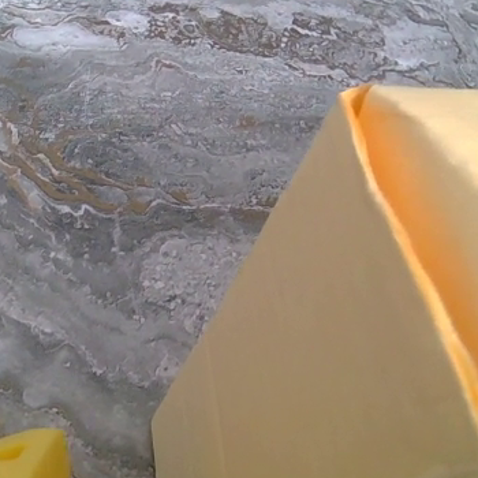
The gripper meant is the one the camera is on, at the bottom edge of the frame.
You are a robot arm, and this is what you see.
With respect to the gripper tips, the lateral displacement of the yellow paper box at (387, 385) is 20 millimetres to the right.
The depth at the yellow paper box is 51 millimetres.
